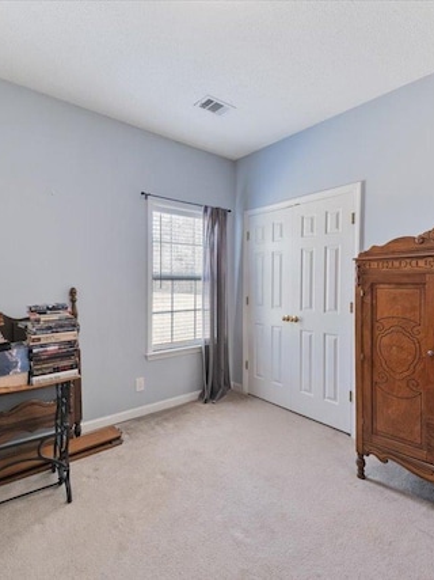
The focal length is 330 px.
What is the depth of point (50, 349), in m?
2.146
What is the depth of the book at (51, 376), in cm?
211.3
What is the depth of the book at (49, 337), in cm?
215.6
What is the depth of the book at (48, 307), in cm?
226.3
